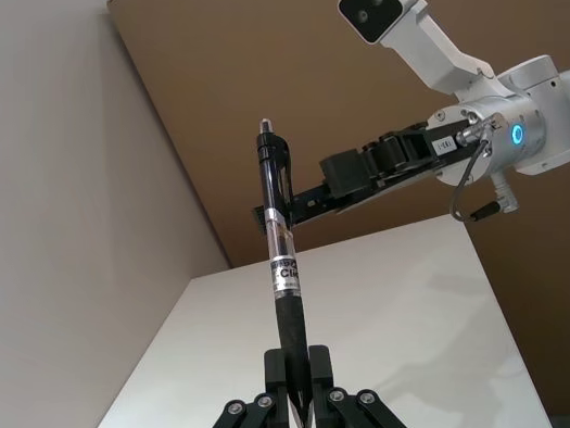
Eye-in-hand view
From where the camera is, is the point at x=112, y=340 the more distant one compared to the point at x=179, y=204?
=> No.
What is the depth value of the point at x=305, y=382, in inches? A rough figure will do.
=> 6in.
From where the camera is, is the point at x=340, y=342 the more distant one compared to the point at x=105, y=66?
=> No.
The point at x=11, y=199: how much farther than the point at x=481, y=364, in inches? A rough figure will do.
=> 4in.
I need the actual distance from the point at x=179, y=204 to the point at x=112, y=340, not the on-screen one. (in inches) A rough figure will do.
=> 13in.
